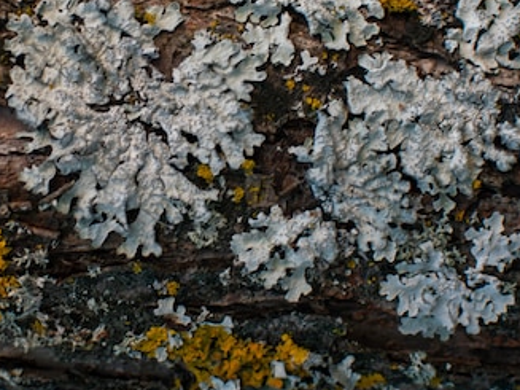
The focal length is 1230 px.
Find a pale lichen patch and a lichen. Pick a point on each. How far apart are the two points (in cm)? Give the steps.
Pale lichen patch: pixel (129, 115), depth ~ 20.4 cm
Lichen: pixel (384, 187), depth ~ 20.8 cm
Offset in the image plane ~ 4.5 cm
Depth offset = 20.8 - 20.4 = 0.4 cm
Total distance = sqrt(offset in the image plane**2 + depth offset**2) = sqrt(4.5**2 + 0.4**2) = 4.5 cm
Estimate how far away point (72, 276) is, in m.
0.21
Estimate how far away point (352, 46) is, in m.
0.21
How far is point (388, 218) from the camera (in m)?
0.21
